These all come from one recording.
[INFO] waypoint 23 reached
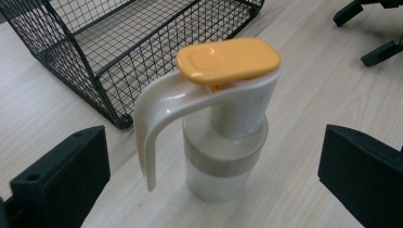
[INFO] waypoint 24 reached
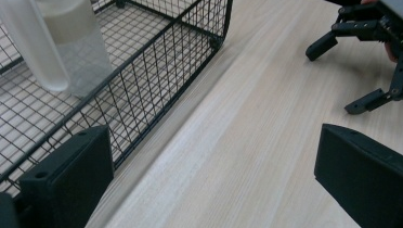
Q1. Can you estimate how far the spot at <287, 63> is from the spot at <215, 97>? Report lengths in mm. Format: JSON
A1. {"value_mm": 122}

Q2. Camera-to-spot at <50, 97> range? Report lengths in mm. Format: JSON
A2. {"value_mm": 268}

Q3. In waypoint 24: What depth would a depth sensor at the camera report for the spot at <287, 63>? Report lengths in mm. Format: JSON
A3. {"value_mm": 333}

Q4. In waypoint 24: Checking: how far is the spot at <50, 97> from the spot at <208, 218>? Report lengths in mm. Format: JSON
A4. {"value_mm": 222}

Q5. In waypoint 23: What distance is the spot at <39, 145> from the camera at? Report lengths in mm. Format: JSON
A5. {"value_mm": 269}

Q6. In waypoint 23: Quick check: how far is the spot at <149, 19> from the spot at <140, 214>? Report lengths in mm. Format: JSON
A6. {"value_mm": 314}

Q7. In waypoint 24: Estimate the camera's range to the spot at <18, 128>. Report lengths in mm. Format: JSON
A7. {"value_mm": 243}

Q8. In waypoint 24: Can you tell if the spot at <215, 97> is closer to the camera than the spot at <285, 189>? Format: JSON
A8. {"value": false}

